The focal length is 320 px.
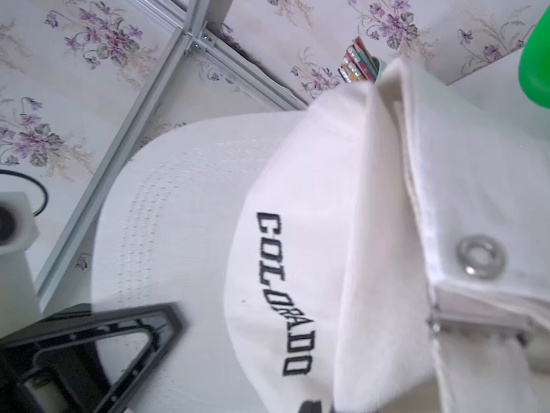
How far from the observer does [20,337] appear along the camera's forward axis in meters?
0.18

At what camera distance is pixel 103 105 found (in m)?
0.68

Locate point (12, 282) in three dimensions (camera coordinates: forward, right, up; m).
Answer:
(0.206, -0.143, -0.041)

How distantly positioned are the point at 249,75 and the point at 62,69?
0.33 m

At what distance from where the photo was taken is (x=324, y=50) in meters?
0.64

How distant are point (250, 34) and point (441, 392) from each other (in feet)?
2.43

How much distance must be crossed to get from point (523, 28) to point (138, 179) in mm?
509

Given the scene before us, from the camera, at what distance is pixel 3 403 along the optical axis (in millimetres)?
172

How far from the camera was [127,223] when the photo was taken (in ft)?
0.62

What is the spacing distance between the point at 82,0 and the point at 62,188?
0.32 metres

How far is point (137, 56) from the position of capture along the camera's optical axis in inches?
27.70

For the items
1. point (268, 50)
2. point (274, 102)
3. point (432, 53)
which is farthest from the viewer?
point (274, 102)

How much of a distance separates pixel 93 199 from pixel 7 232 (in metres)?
0.46

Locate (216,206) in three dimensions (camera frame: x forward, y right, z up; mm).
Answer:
(185, -30, -1)

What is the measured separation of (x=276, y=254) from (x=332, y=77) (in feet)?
2.03

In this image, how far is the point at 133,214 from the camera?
0.19 metres

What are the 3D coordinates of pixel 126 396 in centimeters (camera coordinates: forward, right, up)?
(17.7, -7.5, -9.2)

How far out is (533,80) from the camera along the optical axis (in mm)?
239

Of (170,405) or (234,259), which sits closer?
(234,259)

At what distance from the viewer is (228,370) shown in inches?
6.91

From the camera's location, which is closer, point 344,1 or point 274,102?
point 344,1

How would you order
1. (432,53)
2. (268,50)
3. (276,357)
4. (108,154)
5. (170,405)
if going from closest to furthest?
1. (276,357)
2. (170,405)
3. (432,53)
4. (108,154)
5. (268,50)

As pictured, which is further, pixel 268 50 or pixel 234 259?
pixel 268 50
